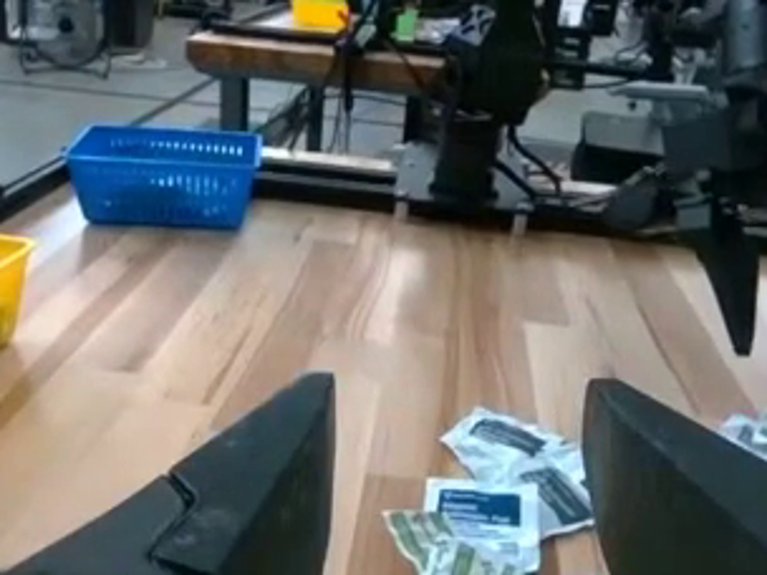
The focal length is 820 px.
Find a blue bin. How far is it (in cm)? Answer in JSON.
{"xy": [167, 177], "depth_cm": 65.9}
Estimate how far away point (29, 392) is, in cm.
43.5
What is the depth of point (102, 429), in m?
0.410
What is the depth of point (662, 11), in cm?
150.7
